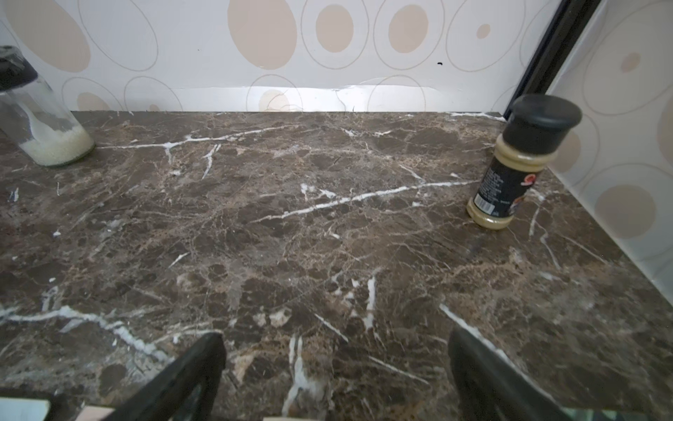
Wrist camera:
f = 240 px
1. How far apart sideways are the gripper tips and the black-capped spice bottle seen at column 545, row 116, and in what direction in meters?
0.140 to the right
2. What distance along the pointing axis separates the jaws from the black-capped spice bottle in meters? Leave out the unit.
0.106
3. Tell me whether the hand should shift up or down, as the wrist camera sees it, to point at the black-capped spice bottle.
up
